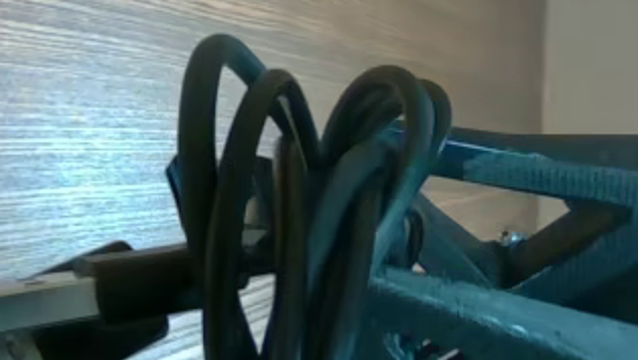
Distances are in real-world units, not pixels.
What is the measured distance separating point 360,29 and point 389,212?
1.281 ft

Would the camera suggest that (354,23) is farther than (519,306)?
Yes

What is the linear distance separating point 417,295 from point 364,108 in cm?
3.2

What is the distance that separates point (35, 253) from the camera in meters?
0.253

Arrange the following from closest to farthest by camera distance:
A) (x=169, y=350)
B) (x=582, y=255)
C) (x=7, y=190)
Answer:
(x=582, y=255) < (x=7, y=190) < (x=169, y=350)

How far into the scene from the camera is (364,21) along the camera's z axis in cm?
47.9

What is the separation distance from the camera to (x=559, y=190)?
13.7 cm

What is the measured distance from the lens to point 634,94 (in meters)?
0.830

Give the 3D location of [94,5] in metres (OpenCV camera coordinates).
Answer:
(-0.095, -0.073, 0.279)

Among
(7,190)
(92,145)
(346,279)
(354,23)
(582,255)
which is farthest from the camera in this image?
(354,23)

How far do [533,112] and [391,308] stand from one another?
791mm

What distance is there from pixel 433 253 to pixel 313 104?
0.281 m

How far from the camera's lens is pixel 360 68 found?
0.475 m

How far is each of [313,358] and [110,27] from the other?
0.236 metres

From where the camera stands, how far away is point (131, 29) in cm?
29.5

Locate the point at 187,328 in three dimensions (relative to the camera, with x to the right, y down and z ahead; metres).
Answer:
(-0.068, 0.076, 0.330)

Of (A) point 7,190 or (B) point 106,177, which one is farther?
(B) point 106,177

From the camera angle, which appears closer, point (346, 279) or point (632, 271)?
point (346, 279)

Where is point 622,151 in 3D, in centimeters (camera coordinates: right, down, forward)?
(6.2, -0.6, 14.1)

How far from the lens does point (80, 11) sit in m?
0.273

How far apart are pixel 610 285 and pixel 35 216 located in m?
0.205

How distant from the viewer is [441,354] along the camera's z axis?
0.116m

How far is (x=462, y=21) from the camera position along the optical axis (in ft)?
2.090
